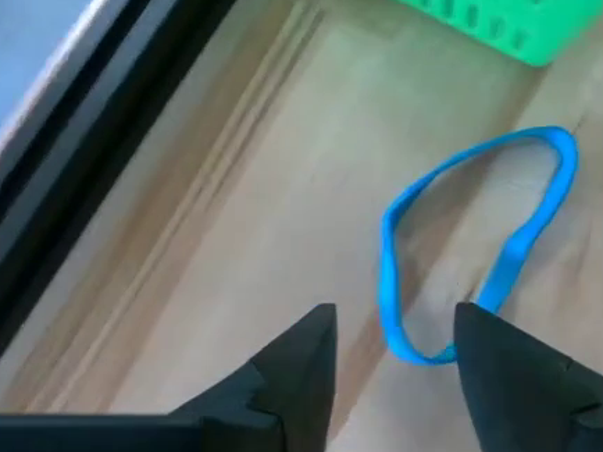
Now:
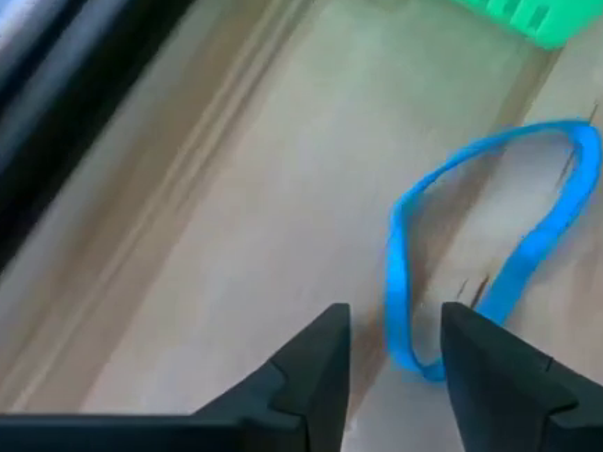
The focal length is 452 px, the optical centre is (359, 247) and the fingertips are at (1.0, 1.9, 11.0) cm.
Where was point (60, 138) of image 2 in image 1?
[100, 159]
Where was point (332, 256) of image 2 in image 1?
[334, 258]
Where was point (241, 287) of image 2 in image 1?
[253, 287]
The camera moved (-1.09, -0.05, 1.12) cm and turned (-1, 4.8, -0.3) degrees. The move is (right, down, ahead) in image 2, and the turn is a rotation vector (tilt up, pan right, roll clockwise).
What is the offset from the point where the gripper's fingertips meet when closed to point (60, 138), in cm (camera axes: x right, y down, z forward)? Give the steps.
In image 1: (100, 159)
Lens distortion: small
Without the rotation = (100, 159) rotated by (1, -4.8, 0.3) degrees = (46, 144)
Shift in x = 46 − 60 = -14 px
Pixels from centre = 46 − 359 = -313 px
Depth = (focal length × move right − pixels from centre × move ahead) / shift = (452 × (-1.09) − (-313) × 1.12) / (-14) = (-492.68 − (-350.56)) / (-14) = -142.12 / (-14) = 10.2 cm
Right of the camera = (x − centre x) × depth / focal length = (60 − 359) × 10.2 / 452 = -6.7 cm
Down from the camera = (y − centre y) × depth / focal length = (138 − 247) × 10.2 / 452 = -2.5 cm
From the fingertips = (right, down, depth) − fingertips = (-6.7, -2.5, 10.2) − (1.0, 1.9, 11.0) = (-7.7, -4.4, -0.8) cm
Between the fingers? no
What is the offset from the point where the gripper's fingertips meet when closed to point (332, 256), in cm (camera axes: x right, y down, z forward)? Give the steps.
In image 1: (334, 258)
Lens distortion: small
Without the rotation = (334, 258) rotated by (1, -4.8, 0.3) degrees = (296, 250)
Shift in x = 296 − 332 = -36 px
Pixels from centre = 296 − 359 = -63 px
Depth = (focal length × move right − pixels from centre × move ahead) / shift = (452 × (-1.09) − (-63) × 1.12) / (-36) = (-492.68 − (-70.56)) / (-36) = -422.12 / (-36) = 11.7 cm
Right of the camera = (x − centre x) × depth / focal length = (332 − 359) × 11.7 / 452 = -0.7 cm
Down from the camera = (y − centre y) × depth / focal length = (256 − 247) × 11.7 / 452 = 0.2 cm
From the fingertips = (right, down, depth) − fingertips = (-0.7, 0.2, 11.7) − (1.0, 1.9, 11.0) = (-1.7, -1.7, 0.7) cm
Between the fingers? maybe
